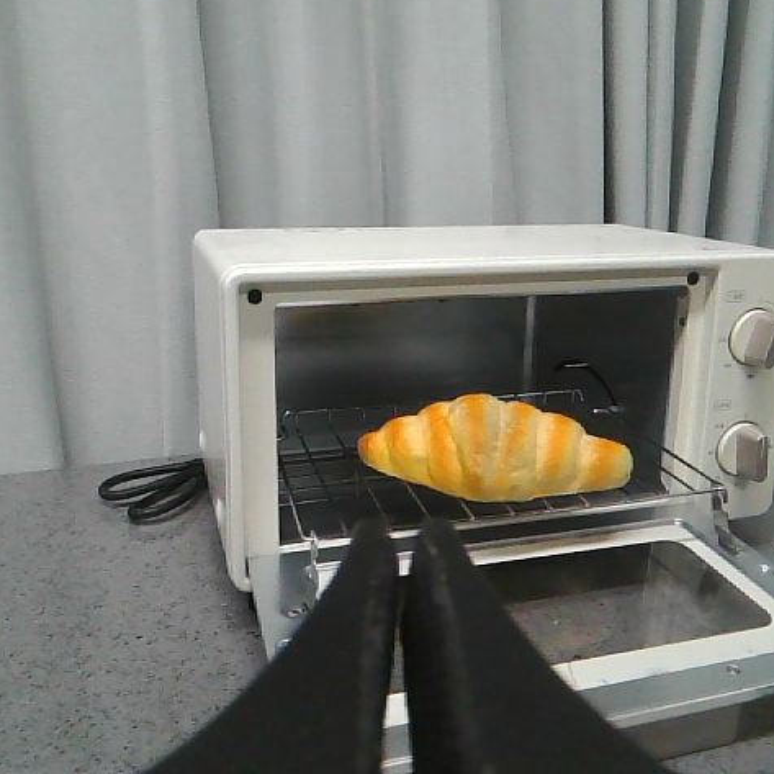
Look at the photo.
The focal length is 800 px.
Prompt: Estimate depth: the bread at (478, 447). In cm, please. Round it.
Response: 44 cm

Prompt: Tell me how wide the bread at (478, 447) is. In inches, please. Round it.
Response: 2 in

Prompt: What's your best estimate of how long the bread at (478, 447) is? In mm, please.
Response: 159 mm

